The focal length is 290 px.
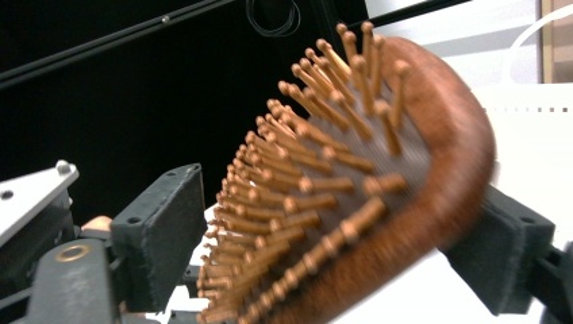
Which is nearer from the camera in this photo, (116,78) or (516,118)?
(516,118)

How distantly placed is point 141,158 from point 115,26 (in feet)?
1.670

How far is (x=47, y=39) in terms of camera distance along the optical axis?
3.239 ft

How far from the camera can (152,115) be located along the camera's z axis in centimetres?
121.0

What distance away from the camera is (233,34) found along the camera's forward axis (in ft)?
4.374

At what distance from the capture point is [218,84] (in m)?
1.338

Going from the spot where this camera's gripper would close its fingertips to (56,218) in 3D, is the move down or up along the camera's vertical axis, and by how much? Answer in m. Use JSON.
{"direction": "down", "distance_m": 0.025}

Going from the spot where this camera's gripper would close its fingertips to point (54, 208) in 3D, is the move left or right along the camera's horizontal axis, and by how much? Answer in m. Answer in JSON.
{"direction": "left", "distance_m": 0.138}

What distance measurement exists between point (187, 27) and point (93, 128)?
21.59 inches

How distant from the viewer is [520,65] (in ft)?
3.835

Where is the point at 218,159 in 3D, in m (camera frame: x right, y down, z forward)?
(-0.323, -0.008, 1.408)

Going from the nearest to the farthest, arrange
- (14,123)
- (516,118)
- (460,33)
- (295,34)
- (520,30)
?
(516,118)
(14,123)
(520,30)
(460,33)
(295,34)

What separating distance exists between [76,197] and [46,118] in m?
0.317

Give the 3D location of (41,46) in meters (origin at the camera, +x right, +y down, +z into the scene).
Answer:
(-0.823, -0.388, 0.982)

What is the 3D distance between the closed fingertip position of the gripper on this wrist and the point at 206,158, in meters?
1.318

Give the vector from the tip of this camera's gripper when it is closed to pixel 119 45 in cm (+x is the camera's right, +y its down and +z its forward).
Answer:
(-62.1, -43.7, 96.3)

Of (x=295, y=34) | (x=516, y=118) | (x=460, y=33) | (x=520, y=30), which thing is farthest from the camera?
(x=295, y=34)

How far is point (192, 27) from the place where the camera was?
1.225m

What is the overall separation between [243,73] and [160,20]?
0.417 m

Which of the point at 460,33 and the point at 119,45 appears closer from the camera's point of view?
the point at 119,45

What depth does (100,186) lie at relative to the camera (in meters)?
1.171

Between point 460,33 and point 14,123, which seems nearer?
point 14,123

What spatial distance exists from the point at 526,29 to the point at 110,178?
1.713m

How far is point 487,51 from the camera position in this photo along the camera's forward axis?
122.6 centimetres

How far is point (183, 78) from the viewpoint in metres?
1.247

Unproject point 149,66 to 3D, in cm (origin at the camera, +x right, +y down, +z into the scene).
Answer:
(-54.2, -37.8, 116.2)

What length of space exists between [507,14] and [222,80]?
3.856ft
